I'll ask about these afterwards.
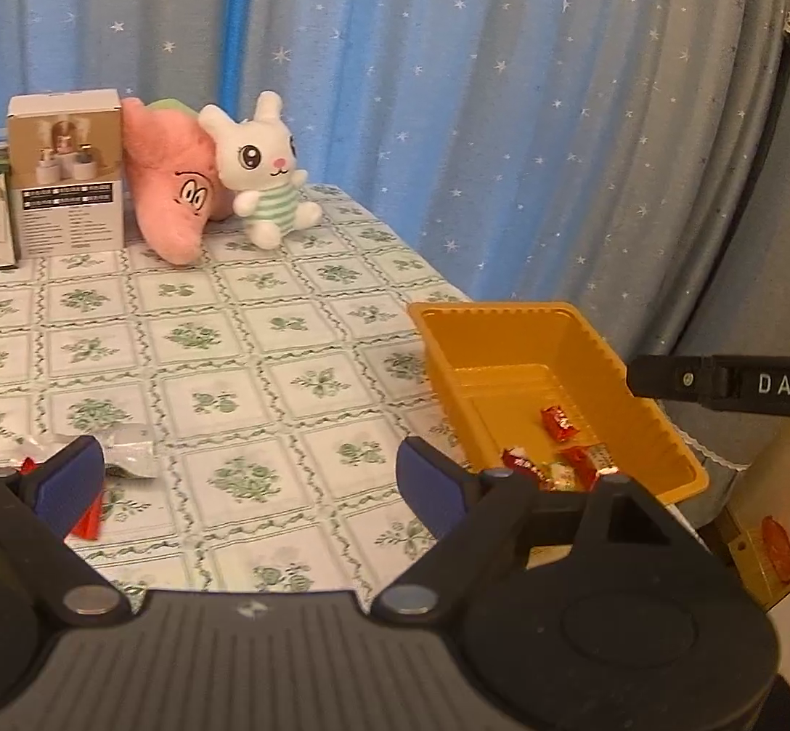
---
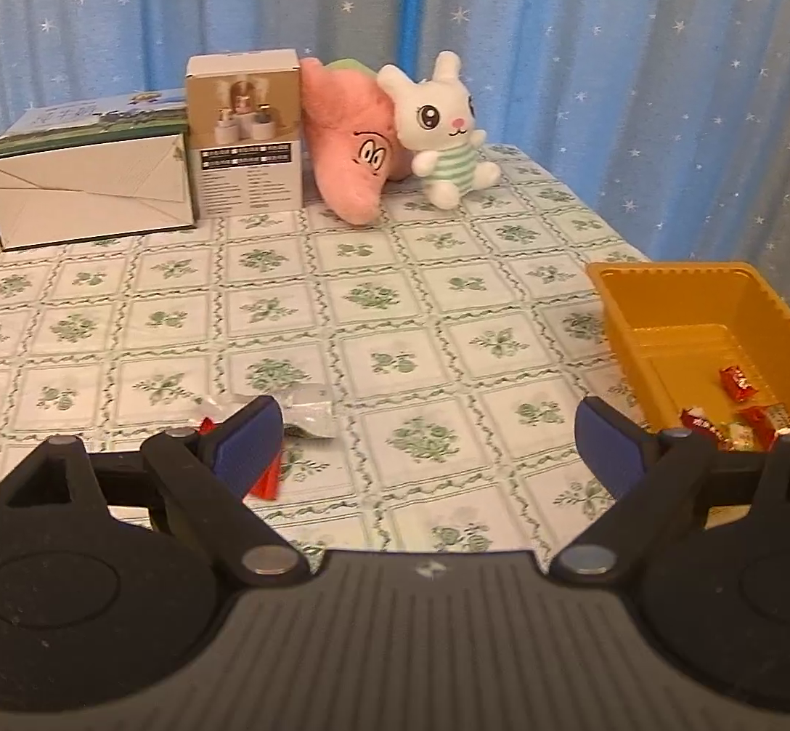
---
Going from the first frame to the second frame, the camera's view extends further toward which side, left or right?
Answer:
left
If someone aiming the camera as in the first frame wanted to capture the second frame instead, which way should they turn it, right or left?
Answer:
left
